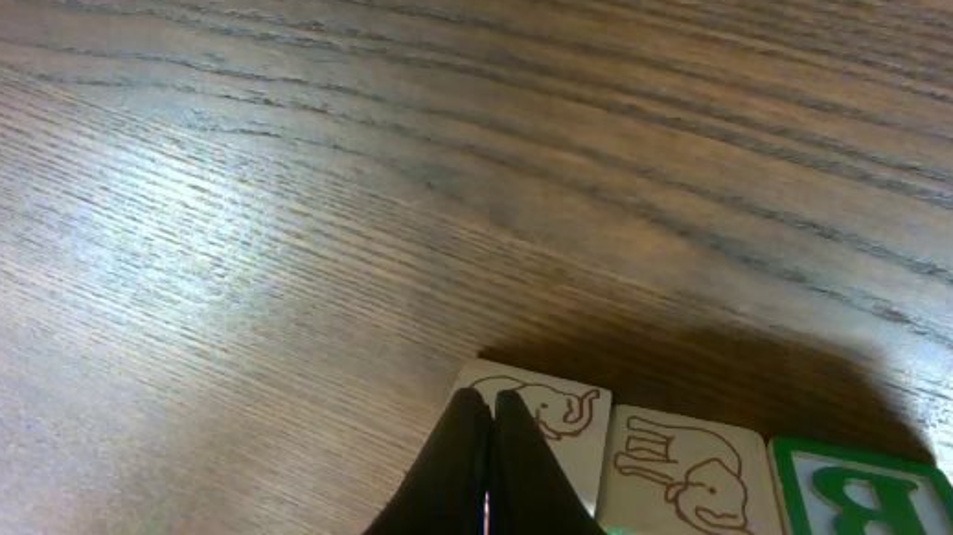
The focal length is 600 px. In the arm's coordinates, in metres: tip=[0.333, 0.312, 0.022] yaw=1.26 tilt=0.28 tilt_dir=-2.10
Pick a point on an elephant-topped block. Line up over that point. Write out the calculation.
Elephant-topped block: pixel (687, 473)
Going straight down, the gripper lands at: (523, 322)
Gap right in the image ~ 0.034 m
Gap up in the image ~ -0.015 m
Image right, in the arm's axes = (cos(yaw), sin(yaw)) = (cos(1.26), sin(1.26)) = (0.306, 0.952)
Image up, in the arm's axes = (-sin(yaw), cos(yaw)) = (-0.952, 0.306)
Move = gap right * image right + gap up * image up = 0.034 * (0.306, 0.952) + (-0.015) * (-0.952, 0.306) = (0.025, 0.028) m
New position = tip + move = (0.333, 0.312) + (0.025, 0.028) = (0.358, 0.340) m
Distance to move = sqrt(0.025**2 + 0.028**2) = 0.038 m
Already lined up (within 0.02 m)? 0.038 >= 0.02, so no
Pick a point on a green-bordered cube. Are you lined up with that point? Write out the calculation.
Green-bordered cube: pixel (850, 491)
Going straight down, the gripper lands at: (523, 322)
Gap right in the image ~ 0.061 m
Gap up in the image ~ -0.016 m
Image right, in the arm's axes = (cos(yaw), sin(yaw)) = (cos(1.26), sin(1.26)) = (0.306, 0.952)
Image up, in the arm's axes = (-sin(yaw), cos(yaw)) = (-0.952, 0.306)
Move = gap right * image right + gap up * image up = 0.061 * (0.306, 0.952) + (-0.016) * (-0.952, 0.306) = (0.034, 0.053) m
New position = tip + move = (0.333, 0.312) + (0.034, 0.053) = (0.367, 0.365) m
Distance to move = sqrt(0.034**2 + 0.053**2) = 0.063 m
Lined up (within 0.02 m)? 0.063 >= 0.02, so no
